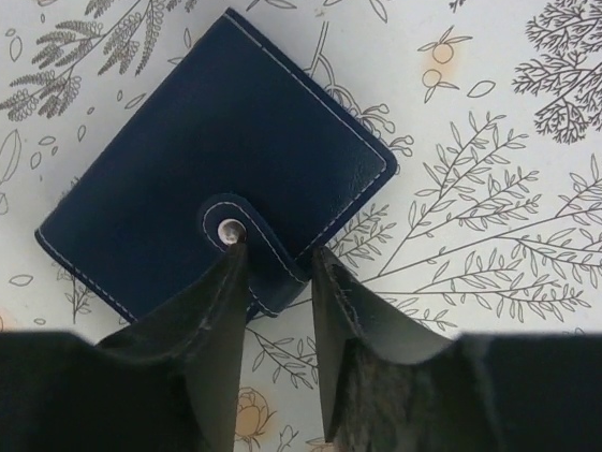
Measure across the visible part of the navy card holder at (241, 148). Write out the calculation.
True size ≈ 10.1 cm
Edge pixels: (122, 315), (317, 86)
Size in pixels = √((317 − 122)² + (315 − 86)²) = 301 px
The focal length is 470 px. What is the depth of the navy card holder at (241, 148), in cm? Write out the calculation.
Depth = focal length × true size / size in pixels = 470 × 10.1 / 301 = 15.8 cm
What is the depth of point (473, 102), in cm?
15.6
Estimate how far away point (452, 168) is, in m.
0.16
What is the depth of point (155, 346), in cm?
7.1
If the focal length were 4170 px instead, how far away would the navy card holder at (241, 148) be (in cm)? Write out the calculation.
Depth = focal length × true size / size in pixels = 4170 × 10.1 / 301 = 139.9 cm
